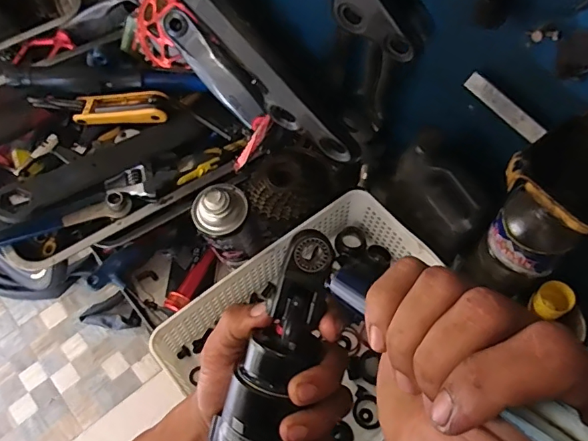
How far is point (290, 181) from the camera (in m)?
0.583
